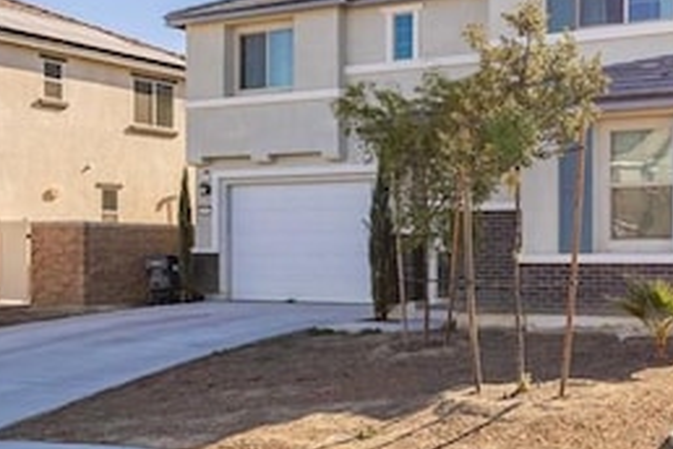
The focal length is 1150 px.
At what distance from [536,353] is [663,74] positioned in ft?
14.7

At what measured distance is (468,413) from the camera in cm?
1079

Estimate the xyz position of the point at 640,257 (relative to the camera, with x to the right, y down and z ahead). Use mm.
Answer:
(4167, 447, 15527)

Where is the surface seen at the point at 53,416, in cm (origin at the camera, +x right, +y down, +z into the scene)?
(-296, 201, 1244)

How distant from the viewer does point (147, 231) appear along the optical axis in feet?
85.7

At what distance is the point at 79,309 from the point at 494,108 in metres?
14.7

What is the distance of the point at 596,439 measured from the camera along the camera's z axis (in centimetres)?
965

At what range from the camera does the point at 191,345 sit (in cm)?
1646

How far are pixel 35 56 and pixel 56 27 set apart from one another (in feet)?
7.27

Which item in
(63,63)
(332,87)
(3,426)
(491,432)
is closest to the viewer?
(491,432)

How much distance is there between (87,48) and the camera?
28064 mm

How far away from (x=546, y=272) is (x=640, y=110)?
2658 mm

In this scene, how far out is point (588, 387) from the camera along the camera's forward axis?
11655 mm

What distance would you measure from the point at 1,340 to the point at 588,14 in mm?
10416

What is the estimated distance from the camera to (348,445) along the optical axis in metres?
10.2

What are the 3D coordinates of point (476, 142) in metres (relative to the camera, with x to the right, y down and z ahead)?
(1.36, -0.80, 11.07)

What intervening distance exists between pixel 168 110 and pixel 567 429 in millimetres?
22494

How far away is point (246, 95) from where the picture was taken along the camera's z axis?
22919 millimetres

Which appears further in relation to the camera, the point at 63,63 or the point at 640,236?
the point at 63,63

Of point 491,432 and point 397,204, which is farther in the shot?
point 397,204

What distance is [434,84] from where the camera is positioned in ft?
39.2

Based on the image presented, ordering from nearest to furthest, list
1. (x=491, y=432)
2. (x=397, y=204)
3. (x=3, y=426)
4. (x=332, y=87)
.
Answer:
1. (x=491, y=432)
2. (x=3, y=426)
3. (x=397, y=204)
4. (x=332, y=87)

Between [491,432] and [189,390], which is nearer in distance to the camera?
[491,432]
